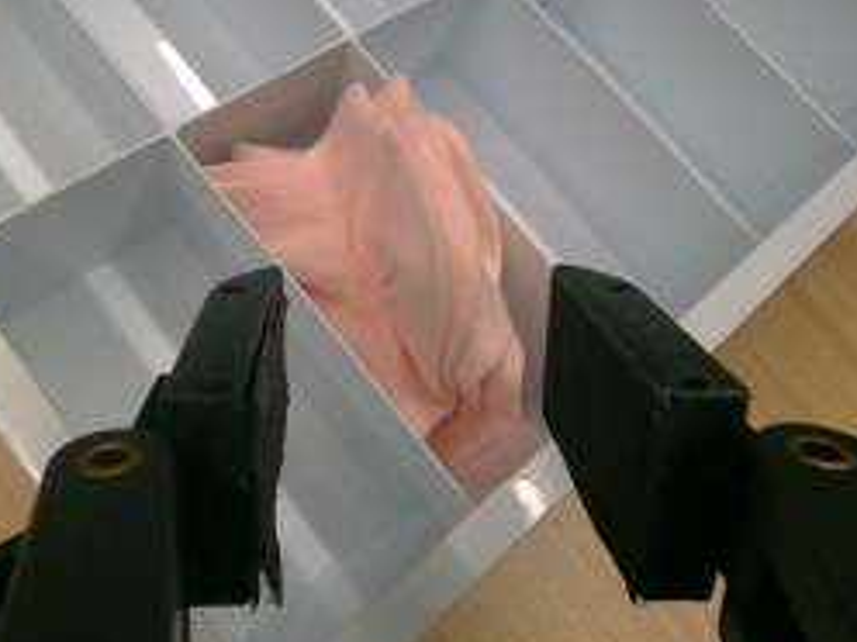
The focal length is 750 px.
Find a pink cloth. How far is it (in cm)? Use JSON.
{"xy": [368, 208], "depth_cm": 19.9}
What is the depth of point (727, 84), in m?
0.26
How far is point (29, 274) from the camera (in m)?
0.20
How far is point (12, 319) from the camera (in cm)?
21.0
